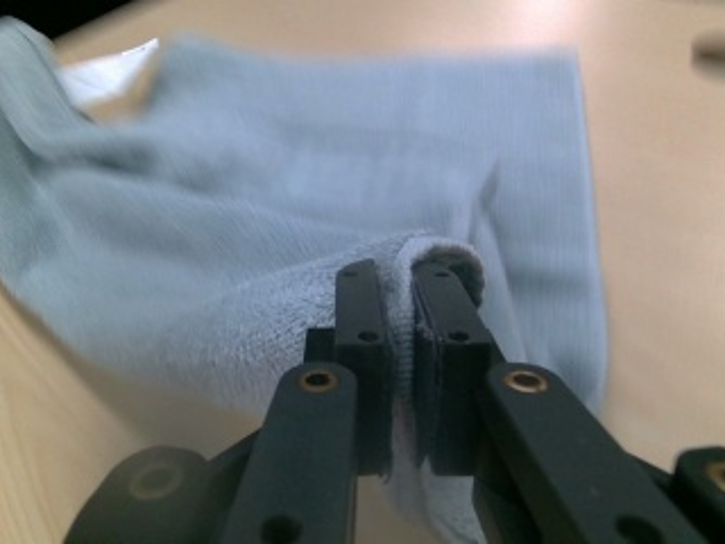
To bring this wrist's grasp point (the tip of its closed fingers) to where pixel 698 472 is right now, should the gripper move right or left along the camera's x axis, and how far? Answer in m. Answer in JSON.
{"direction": "right", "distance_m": 0.032}

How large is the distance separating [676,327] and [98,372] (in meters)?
0.267

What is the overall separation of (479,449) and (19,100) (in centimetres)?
31.0

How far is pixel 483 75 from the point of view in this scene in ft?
1.155

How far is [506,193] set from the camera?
27.3 centimetres

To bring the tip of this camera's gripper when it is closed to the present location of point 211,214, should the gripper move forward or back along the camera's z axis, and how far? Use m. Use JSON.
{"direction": "forward", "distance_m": 0.142}

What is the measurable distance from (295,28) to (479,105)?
0.219 m

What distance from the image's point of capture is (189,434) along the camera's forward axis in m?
0.211

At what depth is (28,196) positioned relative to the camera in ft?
0.894

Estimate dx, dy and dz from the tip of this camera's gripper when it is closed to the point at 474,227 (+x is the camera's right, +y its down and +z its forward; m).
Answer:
(0.050, -0.031, 0.135)

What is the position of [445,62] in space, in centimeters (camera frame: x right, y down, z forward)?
(6.2, -15.7, 37.0)

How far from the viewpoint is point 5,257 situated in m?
0.257

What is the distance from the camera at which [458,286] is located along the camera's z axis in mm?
97

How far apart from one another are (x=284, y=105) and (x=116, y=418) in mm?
240

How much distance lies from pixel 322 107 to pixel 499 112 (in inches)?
4.79

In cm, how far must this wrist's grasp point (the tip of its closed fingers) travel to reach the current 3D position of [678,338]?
16.2

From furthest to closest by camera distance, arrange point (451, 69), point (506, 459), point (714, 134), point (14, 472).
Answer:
point (451, 69), point (714, 134), point (14, 472), point (506, 459)

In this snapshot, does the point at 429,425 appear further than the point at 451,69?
No

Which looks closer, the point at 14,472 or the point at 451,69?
the point at 14,472

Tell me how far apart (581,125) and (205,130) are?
237mm

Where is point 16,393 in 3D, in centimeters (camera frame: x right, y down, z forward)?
(-17.1, 6.0, 23.6)

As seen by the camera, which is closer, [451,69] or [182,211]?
[182,211]

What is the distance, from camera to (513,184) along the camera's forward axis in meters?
0.277

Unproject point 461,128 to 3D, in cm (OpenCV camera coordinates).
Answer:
(6.3, -9.2, 31.7)

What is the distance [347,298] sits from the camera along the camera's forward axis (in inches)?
3.69

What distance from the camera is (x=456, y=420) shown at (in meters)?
0.079

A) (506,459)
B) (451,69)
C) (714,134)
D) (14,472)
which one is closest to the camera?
(506,459)
